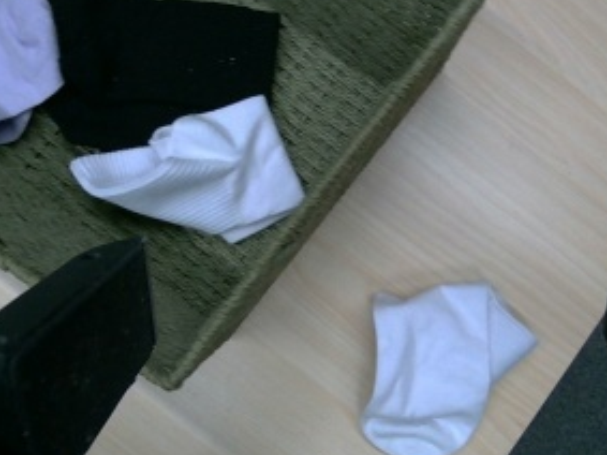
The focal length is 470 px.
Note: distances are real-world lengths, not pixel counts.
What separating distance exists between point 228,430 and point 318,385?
6.9cm

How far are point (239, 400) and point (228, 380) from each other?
0.015 m

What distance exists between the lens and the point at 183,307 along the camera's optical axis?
0.315 metres

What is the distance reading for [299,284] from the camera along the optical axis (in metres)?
0.331

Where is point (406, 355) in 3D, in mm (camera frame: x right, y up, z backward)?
(67, -82, -297)

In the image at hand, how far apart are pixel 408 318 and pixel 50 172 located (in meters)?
0.267

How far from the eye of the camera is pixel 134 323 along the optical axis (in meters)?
0.085

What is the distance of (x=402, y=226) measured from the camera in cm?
33.1

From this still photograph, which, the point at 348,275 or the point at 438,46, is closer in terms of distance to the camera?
the point at 438,46

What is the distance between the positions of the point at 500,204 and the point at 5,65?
0.358 m

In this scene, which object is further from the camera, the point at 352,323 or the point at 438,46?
the point at 352,323

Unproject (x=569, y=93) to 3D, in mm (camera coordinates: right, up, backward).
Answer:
(199, 100, -333)

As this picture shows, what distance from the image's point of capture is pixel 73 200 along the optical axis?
1.108 feet

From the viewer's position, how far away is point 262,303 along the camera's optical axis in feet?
1.086

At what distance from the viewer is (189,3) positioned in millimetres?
328

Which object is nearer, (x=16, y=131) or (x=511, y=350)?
(x=511, y=350)

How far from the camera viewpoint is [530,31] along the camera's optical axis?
13.26 inches

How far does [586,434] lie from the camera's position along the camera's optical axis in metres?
0.984

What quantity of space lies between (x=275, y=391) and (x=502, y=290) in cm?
17.6

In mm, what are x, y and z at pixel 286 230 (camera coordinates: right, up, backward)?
(-7, -1, -213)

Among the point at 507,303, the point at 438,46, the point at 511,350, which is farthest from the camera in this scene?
the point at 507,303

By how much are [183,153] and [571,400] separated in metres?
1.051

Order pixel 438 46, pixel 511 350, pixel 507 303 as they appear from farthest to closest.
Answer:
pixel 507 303
pixel 511 350
pixel 438 46
